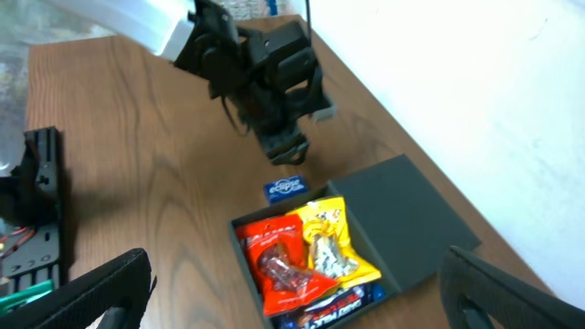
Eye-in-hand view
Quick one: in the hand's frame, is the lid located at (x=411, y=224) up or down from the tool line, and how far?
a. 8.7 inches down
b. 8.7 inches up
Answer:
a. 8.7 inches down
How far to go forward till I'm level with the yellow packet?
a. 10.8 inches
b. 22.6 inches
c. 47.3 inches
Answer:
a. 10.8 inches
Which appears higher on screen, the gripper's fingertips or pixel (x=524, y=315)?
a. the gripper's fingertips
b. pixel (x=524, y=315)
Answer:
a. the gripper's fingertips
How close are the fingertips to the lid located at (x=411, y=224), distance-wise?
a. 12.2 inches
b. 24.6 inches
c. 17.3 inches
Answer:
c. 17.3 inches
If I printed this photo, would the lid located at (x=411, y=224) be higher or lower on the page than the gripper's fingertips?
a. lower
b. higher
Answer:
b. higher
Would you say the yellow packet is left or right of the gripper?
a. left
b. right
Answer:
b. right
